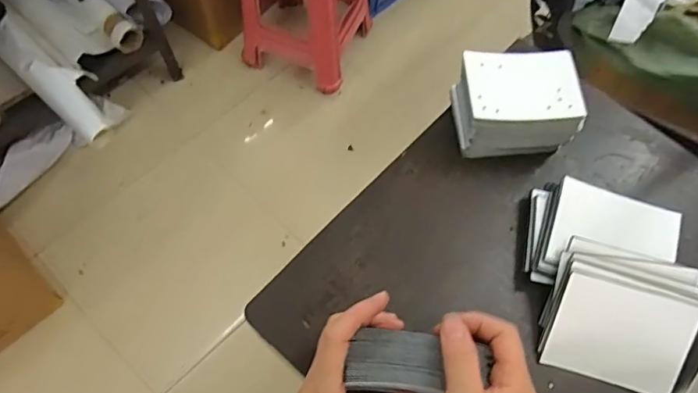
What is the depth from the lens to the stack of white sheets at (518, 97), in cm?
48.0
